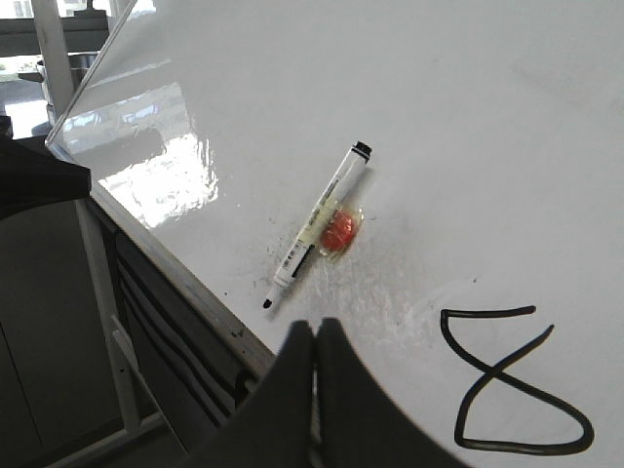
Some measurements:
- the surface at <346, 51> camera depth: 41.4cm.
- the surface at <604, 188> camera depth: 24.9cm.
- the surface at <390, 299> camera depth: 30.6cm.
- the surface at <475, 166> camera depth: 30.0cm.
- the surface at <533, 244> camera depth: 26.2cm.
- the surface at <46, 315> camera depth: 104.0cm.
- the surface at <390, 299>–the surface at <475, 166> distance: 10.0cm.
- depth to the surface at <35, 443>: 113.1cm.
